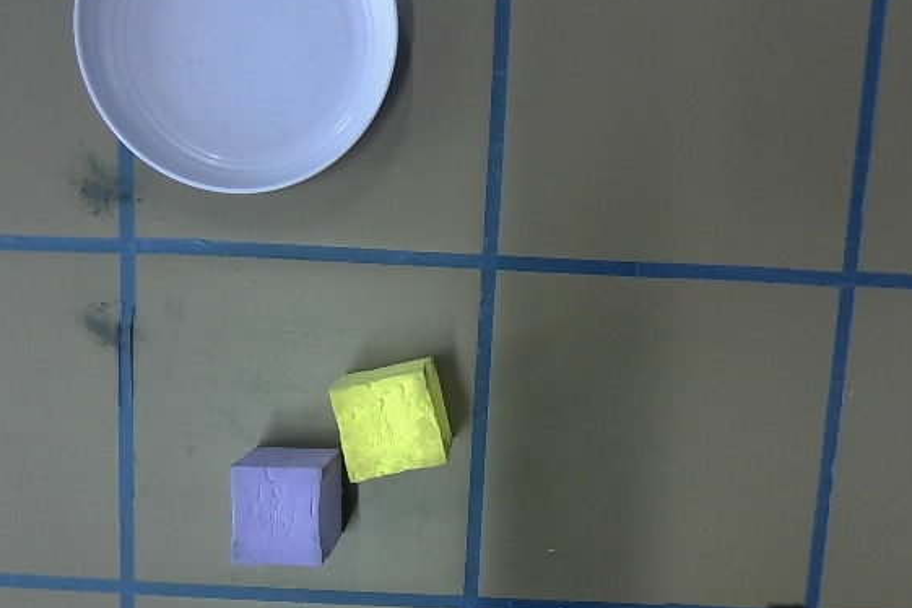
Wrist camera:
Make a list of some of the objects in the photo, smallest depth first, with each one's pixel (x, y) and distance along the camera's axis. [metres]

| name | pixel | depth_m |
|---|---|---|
| yellow cube | [392, 418] | 0.454 |
| purple cube | [286, 501] | 0.459 |

